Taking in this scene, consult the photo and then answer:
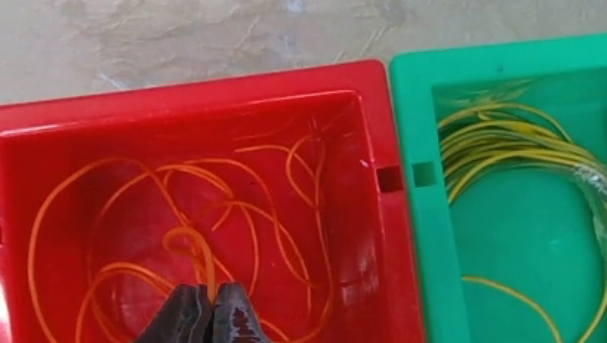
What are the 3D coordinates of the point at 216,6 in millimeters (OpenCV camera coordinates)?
(-36, -67, 260)

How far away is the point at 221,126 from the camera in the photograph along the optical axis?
19.9cm

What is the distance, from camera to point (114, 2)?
0.254 m

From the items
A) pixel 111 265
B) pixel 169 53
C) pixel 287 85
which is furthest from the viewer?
pixel 169 53

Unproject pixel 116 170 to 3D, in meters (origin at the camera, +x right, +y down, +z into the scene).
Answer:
(-0.069, 0.000, 0.229)

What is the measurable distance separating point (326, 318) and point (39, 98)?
143 mm

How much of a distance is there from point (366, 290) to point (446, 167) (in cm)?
7.2

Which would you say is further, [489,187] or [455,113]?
[489,187]

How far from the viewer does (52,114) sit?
0.170m

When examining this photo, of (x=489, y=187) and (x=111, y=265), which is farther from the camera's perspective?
(x=489, y=187)

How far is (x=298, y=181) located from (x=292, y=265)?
3.3cm

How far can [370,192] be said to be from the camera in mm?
184

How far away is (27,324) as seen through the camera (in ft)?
0.554

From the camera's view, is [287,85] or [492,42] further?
[492,42]

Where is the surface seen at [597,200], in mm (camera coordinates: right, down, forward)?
(115, 12, 262)

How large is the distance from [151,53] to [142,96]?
86 millimetres

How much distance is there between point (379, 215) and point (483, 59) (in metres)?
0.054

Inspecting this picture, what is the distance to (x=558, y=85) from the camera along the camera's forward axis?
0.215m

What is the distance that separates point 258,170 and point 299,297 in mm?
52

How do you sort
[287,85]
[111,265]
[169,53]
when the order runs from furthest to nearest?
[169,53], [111,265], [287,85]

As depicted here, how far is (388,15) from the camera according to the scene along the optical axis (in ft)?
0.885

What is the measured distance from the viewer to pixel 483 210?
264 mm

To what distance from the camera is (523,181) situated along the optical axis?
0.878 feet
